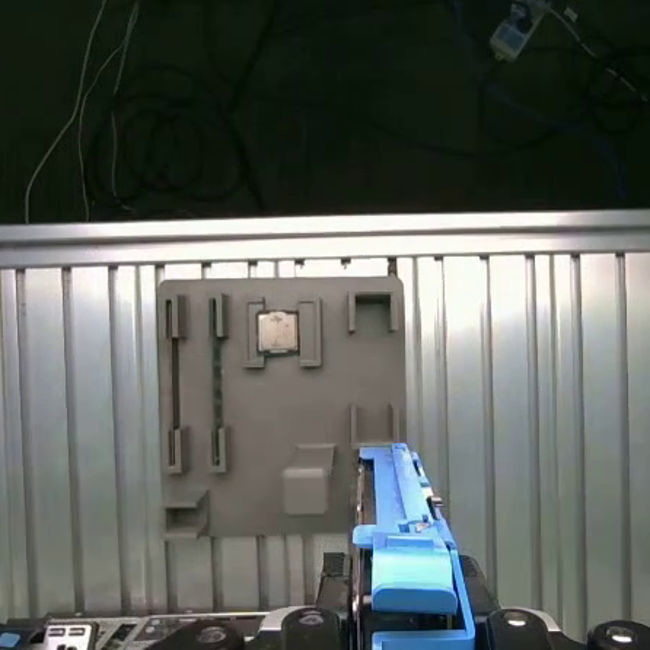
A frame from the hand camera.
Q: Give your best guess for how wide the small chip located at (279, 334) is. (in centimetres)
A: I'd put it at 3.2 cm.
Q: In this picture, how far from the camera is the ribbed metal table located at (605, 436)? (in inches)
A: Close to 19.9 in.
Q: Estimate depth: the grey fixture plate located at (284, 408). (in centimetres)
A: That's 48.7 cm.
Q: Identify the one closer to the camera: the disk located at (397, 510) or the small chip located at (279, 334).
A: It looks like the disk is nearer.
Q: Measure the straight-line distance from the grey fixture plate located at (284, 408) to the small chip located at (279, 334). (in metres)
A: I'd say 0.063 m.
